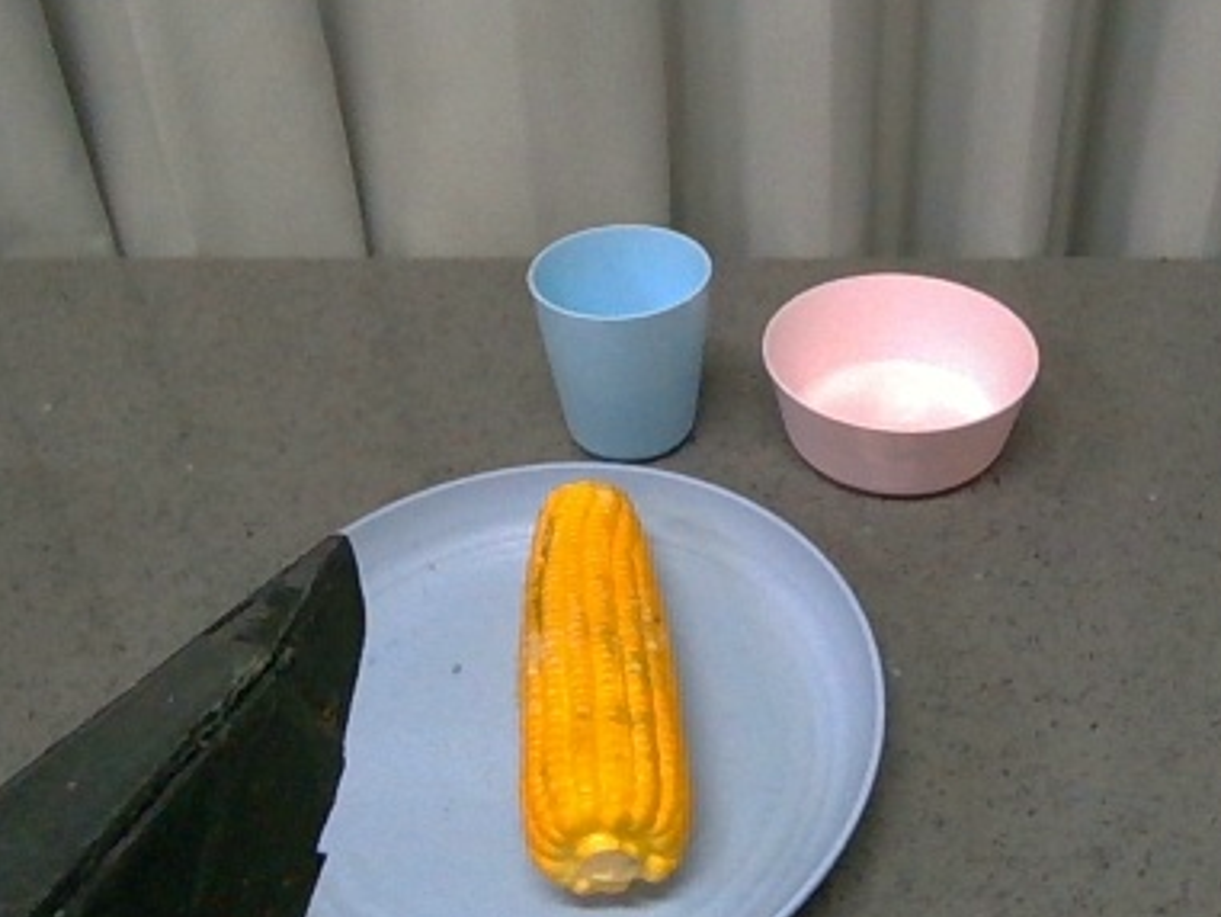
Please give distance of the cup @ (620, 338) from the bowl @ (902, 379). (in cm) No need to be exact.
approx. 15 cm
Does a 7 cm opening suffice to grasp the corn @ (604, 687) across its width? Answer yes or no.
yes
Distance of the bowl @ (902, 379) from the lens in cm? No need to be exact.
approx. 60 cm
